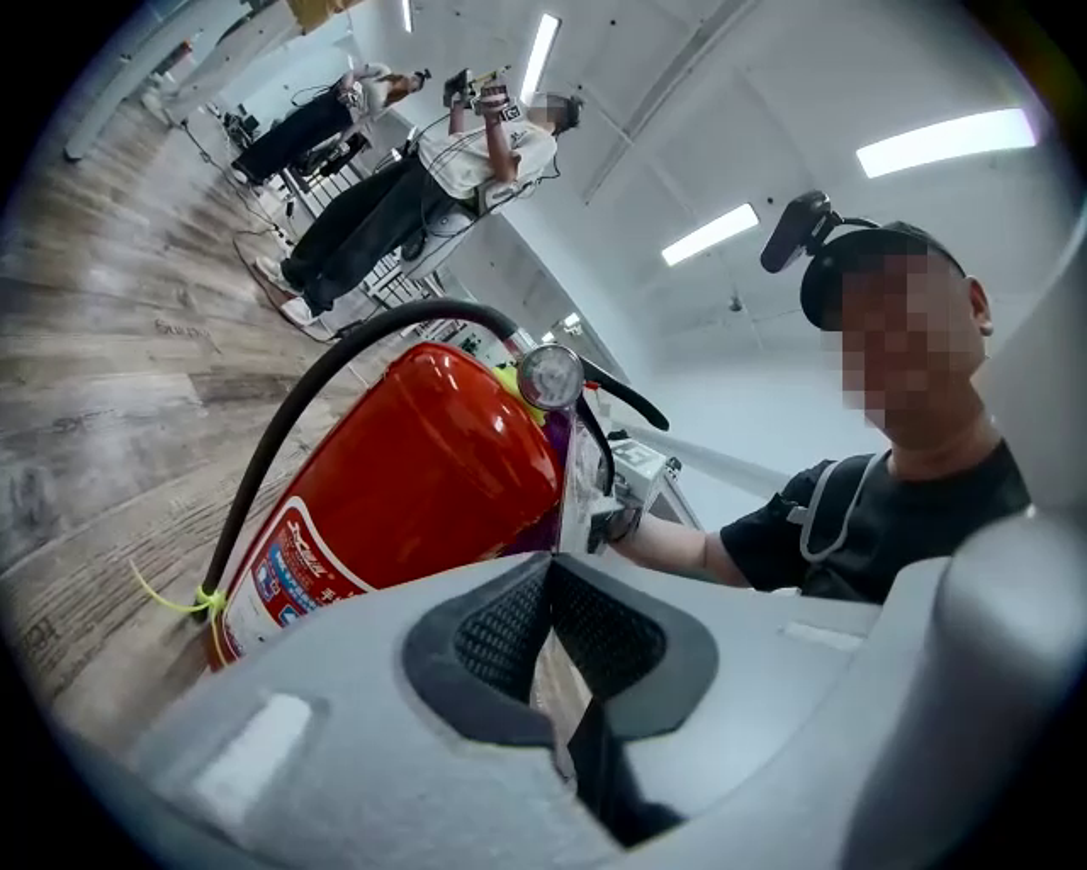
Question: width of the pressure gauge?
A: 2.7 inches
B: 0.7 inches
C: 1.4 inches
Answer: C

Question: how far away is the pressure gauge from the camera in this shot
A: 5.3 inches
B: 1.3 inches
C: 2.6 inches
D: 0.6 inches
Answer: A

